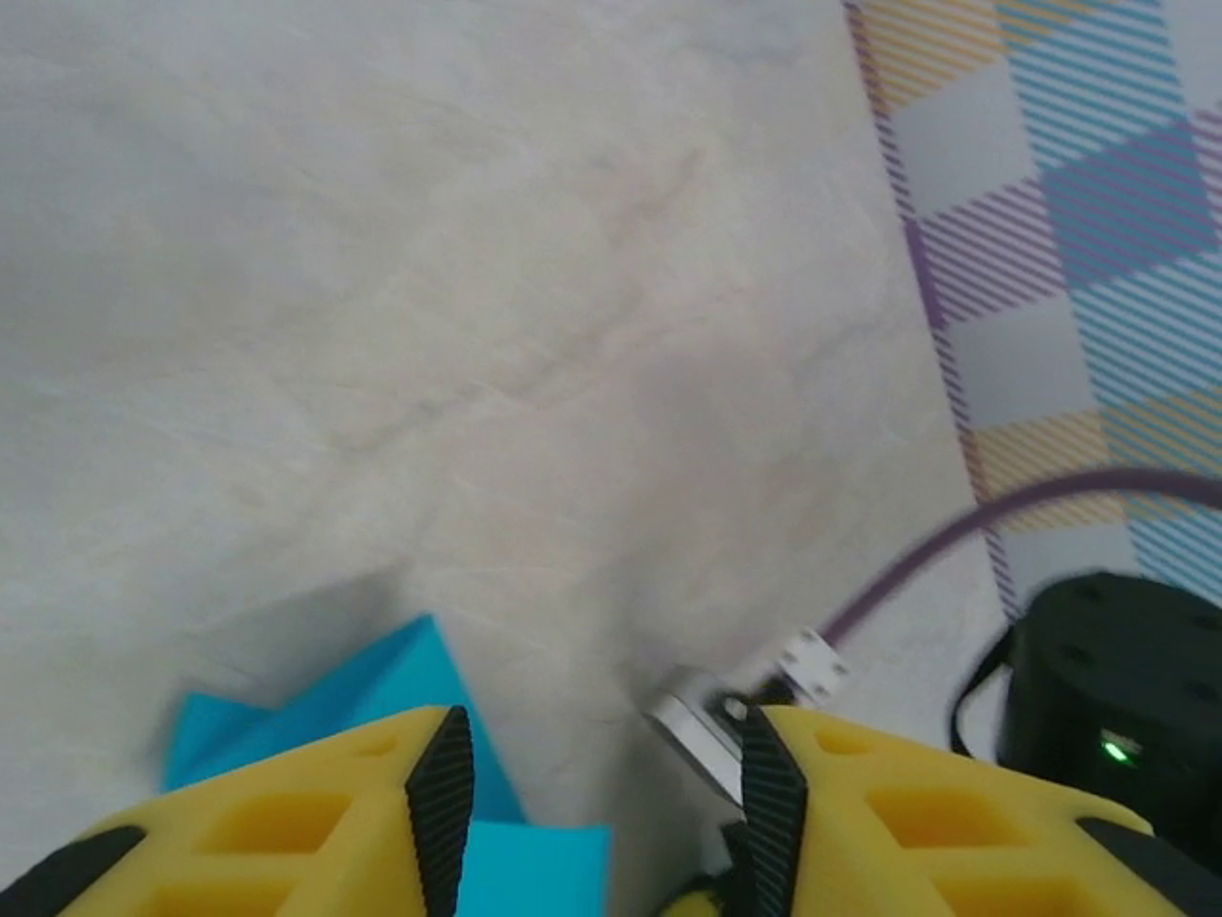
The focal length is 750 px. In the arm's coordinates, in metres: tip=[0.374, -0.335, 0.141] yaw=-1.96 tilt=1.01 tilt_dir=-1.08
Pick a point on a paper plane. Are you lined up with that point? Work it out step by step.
Paper plane: pixel (354, 703)
Spot straight below the gripper: (231, 707)
Error right in the picture ~ 0.018 m
Error up in the picture ~ 0.001 m
Picture right, in the arm's axes = (cos(yaw), sin(yaw)) = (cos(-1.96), sin(-1.96)) = (-0.379, -0.925)
Picture up, in the arm's axes = (-sin(yaw), cos(yaw)) = (0.925, -0.379)
Move = error right * picture right + error up * picture up = 0.018 * (-0.379, -0.925) + 0.001 * (0.925, -0.379) = (-0.006, -0.017) m
New position = tip + move = (0.374, -0.335) + (-0.006, -0.017) = (0.368, -0.352) m
Distance to move = sqrt((-0.006)**2 + (-0.017)**2) = 0.018 m
Lined up (within 0.02 m)? 0.018 < 0.02, so yes
